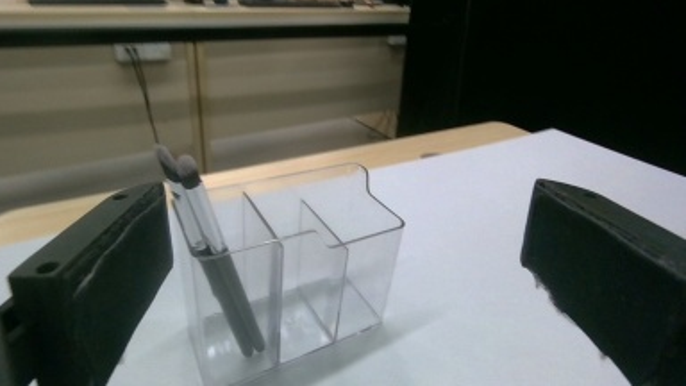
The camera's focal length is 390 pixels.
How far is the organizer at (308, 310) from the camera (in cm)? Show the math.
Actual size: about 11.3 cm
Edges: (276, 177), (311, 350)
Apparent size = sqrt((311 - 276)^2 + (350 - 177)^2) = 177 px
Depth = focal length * actual size / apparent size = 390 * 11.3 / 177 = 24.9 cm
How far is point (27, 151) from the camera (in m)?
1.239
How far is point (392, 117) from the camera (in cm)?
215.1
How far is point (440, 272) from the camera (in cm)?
32.8
